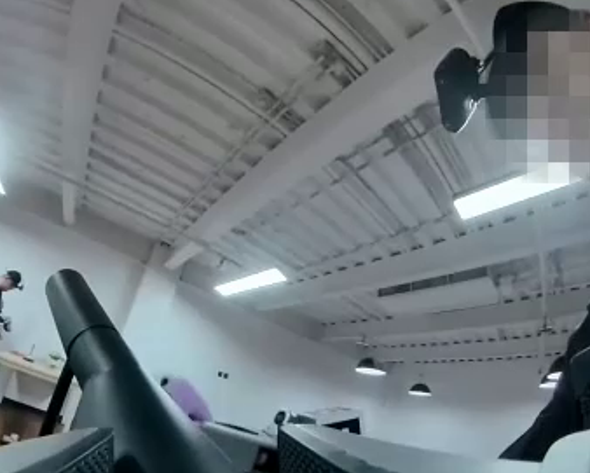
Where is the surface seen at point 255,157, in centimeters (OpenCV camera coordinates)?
(-30.9, -67.4, 226.7)

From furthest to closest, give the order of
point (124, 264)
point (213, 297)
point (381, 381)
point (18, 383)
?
point (381, 381)
point (213, 297)
point (124, 264)
point (18, 383)

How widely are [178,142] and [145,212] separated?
1.22 m

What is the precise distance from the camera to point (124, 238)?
10.430ft

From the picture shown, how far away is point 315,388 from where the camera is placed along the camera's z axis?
16.285 ft

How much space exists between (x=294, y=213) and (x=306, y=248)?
0.64m

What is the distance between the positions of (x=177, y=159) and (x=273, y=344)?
3528mm

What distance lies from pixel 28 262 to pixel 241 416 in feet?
12.92

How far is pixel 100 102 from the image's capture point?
1.71m

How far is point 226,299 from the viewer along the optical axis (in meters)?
4.05

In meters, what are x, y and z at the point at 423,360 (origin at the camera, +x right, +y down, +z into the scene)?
(2.434, 2.086, 4.559)

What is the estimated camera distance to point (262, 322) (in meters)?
4.45

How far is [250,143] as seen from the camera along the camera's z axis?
215.1cm

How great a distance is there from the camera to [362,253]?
3236 mm

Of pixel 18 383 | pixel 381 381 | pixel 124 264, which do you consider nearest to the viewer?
pixel 18 383

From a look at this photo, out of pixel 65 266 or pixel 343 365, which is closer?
pixel 65 266

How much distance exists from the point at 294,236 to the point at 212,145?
4.529ft

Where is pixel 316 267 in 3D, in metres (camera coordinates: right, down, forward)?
(0.294, 0.408, 3.606)

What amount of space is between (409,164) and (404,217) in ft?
2.05

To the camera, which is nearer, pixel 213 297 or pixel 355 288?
pixel 355 288

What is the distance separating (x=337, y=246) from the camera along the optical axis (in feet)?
10.44

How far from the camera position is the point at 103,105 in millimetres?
1740

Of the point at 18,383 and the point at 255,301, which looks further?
the point at 255,301
